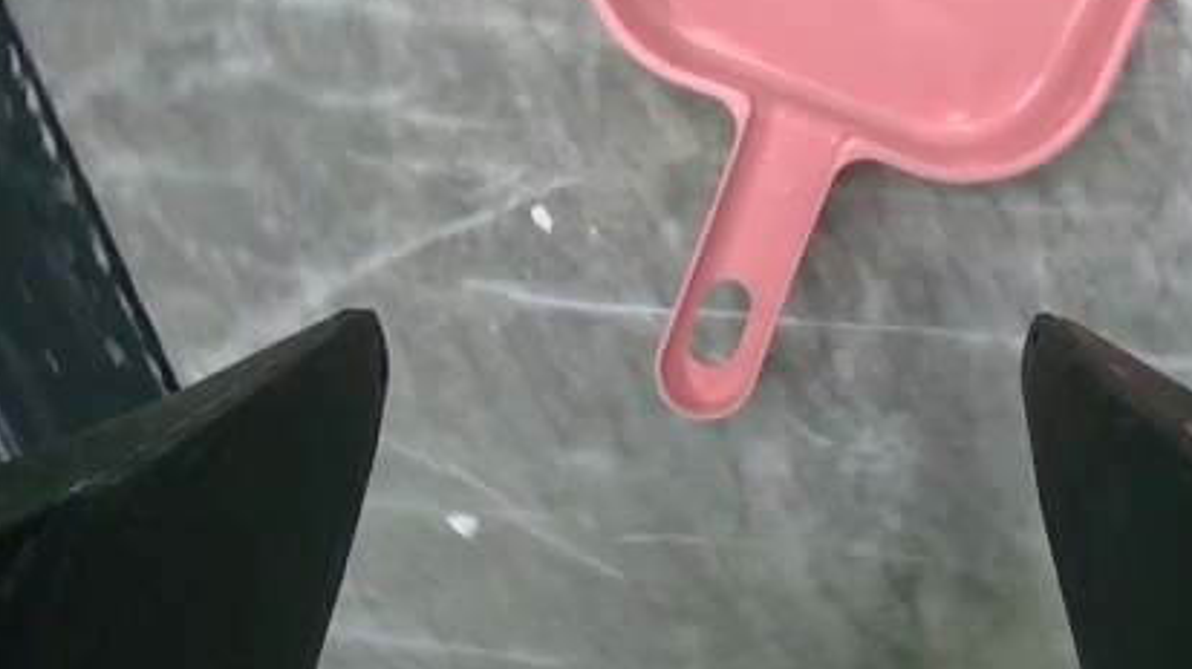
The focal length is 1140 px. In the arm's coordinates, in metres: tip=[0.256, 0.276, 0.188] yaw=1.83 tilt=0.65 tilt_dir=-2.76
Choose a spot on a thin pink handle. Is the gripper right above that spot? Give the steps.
Thin pink handle: pixel (783, 165)
Going straight down, the gripper lands at: (774, 149)
Error right in the image ≈ 0.003 m
Error up in the image ≈ -0.004 m
Image right, in the arm's axes = (cos(yaw), sin(yaw)) = (cos(1.83), sin(1.83)) = (-0.256, 0.967)
Image up, in the arm's axes = (-sin(yaw), cos(yaw)) = (-0.967, -0.256)
Move = error right × image right + error up × image up = 0.003 × (-0.256, 0.967) + (-0.004) × (-0.967, -0.256) = (0.003, 0.004) m
Target = tip + move = (0.256, 0.276) + (0.003, 0.004) = (0.259, 0.280) m
Distance to move = √(0.003² + 0.004²) = 0.005 m
Lined up (within 0.02 m)? 0.005 < 0.02, so yes
